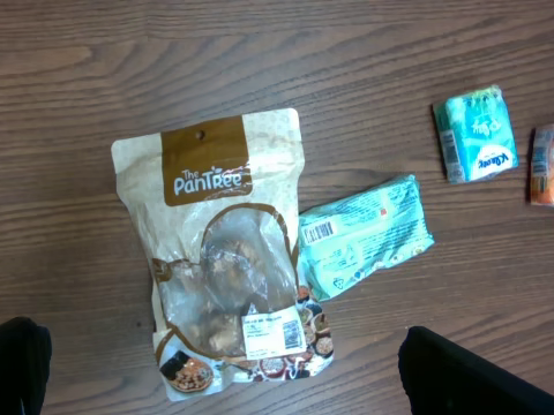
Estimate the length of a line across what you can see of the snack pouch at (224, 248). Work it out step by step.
True size ≈ 21.5 cm
Edge pixels: (202, 122), (249, 381)
Size in the image = sqrt((249 - 202)^2 + (381 - 122)^2) = 263 px
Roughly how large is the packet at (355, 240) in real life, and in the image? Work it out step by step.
True size ≈ 10.7 cm
Edge pixels: (302, 260), (423, 216)
Size in the image = sqrt((423 - 302)^2 + (260 - 216)^2) = 129 px
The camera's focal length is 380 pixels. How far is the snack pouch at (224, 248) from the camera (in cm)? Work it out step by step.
Depth = focal length * true size / size in the image = 380 * 21.5 / 263 = 31.1 cm
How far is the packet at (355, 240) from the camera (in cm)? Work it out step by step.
Depth = focal length * true size / size in the image = 380 * 10.7 / 129 = 31.5 cm
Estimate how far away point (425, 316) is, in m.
0.36
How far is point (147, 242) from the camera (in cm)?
30.2
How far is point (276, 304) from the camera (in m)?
0.30
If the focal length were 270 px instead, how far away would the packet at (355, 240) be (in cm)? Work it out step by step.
Depth = focal length * true size / size in the image = 270 * 10.7 / 129 = 22.4 cm
